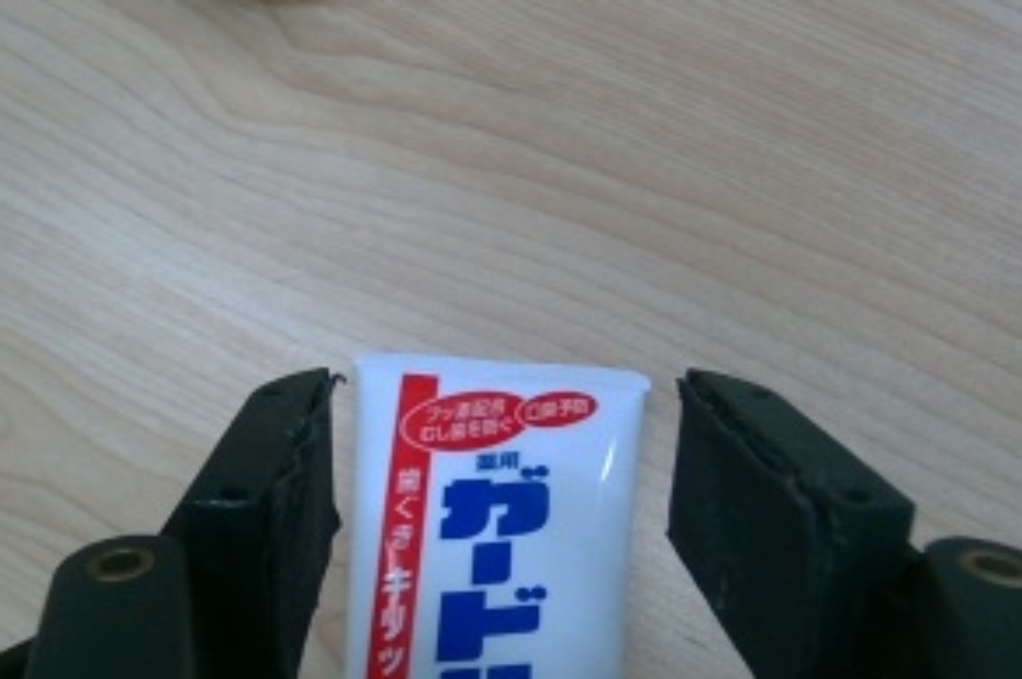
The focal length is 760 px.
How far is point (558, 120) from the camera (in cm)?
18.8
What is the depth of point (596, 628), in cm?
13.5
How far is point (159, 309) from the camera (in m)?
0.177
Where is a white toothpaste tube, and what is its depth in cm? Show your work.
Pixel: (495, 481)
Opposite edges: (353, 574), (625, 586)
Span in pixels = sqrt((625 - 353)**2 + (586 - 574)**2) = 272 px
True span ~ 5.0 cm
Depth = focal length * true span / span in pixels = 760 * 5.0 / 272 = 14.0 cm
